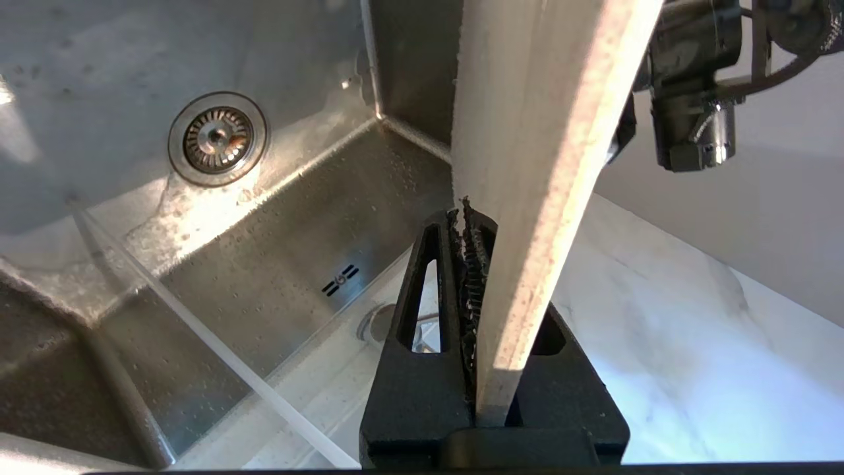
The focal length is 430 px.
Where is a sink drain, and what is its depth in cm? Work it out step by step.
Position in the image: (218, 130)
Endpoints: (169, 139), (265, 139)
Size in the image = 265 - 169 = 96 px
Physical size ≈ 11.0 cm
Distance from the camera = focal length · physical size / size in the image = 430 · 11.0 / 96 = 49.3 cm
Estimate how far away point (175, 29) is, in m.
0.39
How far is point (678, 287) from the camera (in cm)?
61.0
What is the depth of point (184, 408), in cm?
43.1
